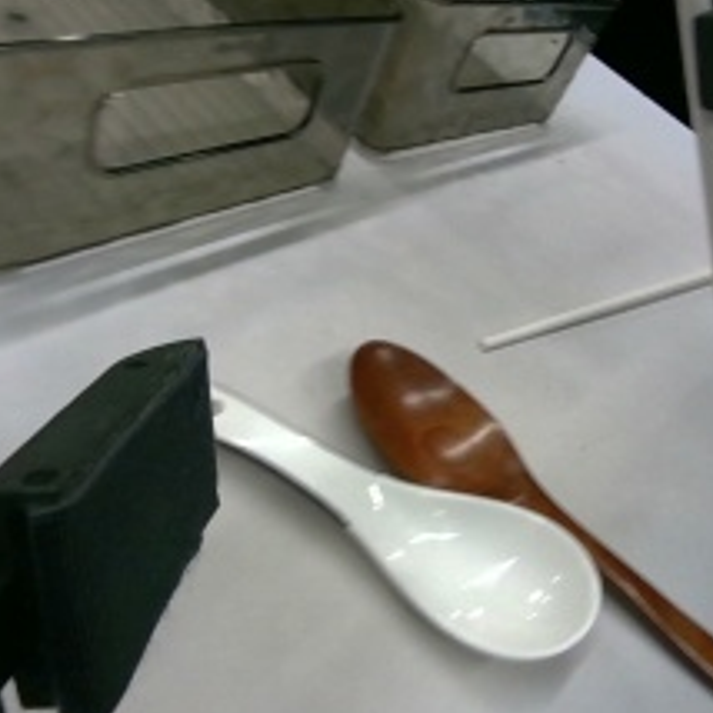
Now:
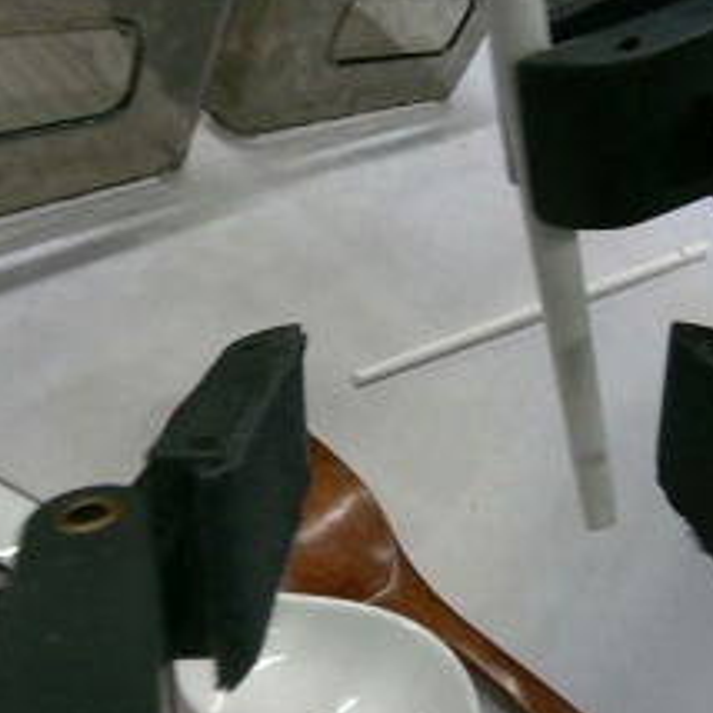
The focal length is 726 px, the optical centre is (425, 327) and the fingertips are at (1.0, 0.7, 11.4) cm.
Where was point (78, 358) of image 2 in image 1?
[272, 319]
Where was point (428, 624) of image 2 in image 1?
[555, 522]
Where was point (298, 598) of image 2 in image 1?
[452, 495]
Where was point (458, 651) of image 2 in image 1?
[579, 547]
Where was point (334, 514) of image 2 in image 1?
[475, 439]
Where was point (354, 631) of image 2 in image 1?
[500, 521]
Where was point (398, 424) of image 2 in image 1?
[518, 381]
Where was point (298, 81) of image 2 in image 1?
[426, 107]
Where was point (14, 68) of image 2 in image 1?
[229, 100]
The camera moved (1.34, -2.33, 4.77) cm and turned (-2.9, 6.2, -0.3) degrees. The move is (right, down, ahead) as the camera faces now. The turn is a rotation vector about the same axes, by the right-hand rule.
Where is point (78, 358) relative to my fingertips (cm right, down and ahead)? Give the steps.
Match in image 1: (272, 319)
Lens distortion: small
With the camera's turn undone = (272, 319) rotated by (2.9, -6.2, 0.3) degrees = (187, 280)
Disparity in x = 187 - 78 = 109 px
Pixels from centre = 187 - 425 = -238 px
Depth = (focal length × move right - pixels from centre × move ahead) / disparity = (726 × 1.34 - (-238) × 4.77) / 109 = (972.84 - (-1135.26)) / 109 = 2108.1 / 109 = 19.3 cm
Right of the camera = (x - centre x) × depth / focal length = (78 - 425) × 19.3 / 726 = -9.2 cm
Down from the camera = (y - centre y) × depth / focal length = (358 - 327) × 19.3 / 726 = 0.8 cm
Offset = (right, down, depth) - fingertips = (-9.2, 0.8, 19.3) - (1.0, 0.7, 11.4) = (-10.2, 0.1, 7.9) cm
Between the fingers? no
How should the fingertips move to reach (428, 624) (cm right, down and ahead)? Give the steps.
Match in image 1: (555, 522)
Lens distortion: small
With the camera's turn undone = (555, 522) rotated by (2.9, -6.2, 0.3) degrees = (473, 481)
Disparity in y = 481 - 624 = -143 px
Pixels from centre = 481 - 327 = 154 px
Depth = (focal length × move down - pixels from centre × move ahead) / disparity = (726 × (-2.33) - 154 × 4.77) / (-143) = (-1691.58 - 734.58) / (-143) = -2426.16 / (-143) = 17.0 cm
Right of the camera = (x - centre x) × depth / focal length = (428 - 425) × 17.0 / 726 = 0.1 cm
Down from the camera = (y - centre y) × depth / focal length = (624 - 327) × 17.0 / 726 = 7.0 cm
Offset = (right, down, depth) - fingertips = (0.1, 7.0, 17.0) - (1.0, 0.7, 11.4) = (-0.9, 6.3, 5.6) cm
Between the fingers? no
